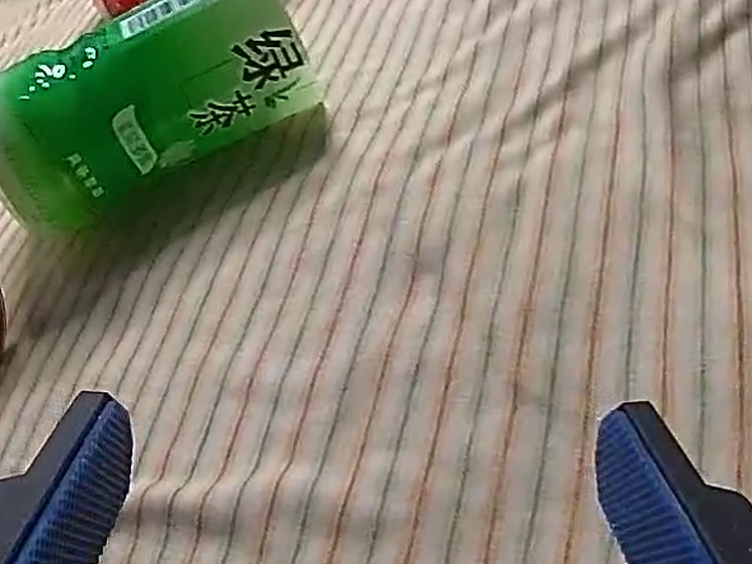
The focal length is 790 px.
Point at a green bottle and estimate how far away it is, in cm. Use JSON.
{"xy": [80, 129], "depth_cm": 24.6}
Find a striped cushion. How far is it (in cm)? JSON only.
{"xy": [695, 116], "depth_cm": 21.8}
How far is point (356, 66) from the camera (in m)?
0.294
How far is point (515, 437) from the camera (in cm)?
17.4
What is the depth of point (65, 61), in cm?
25.2
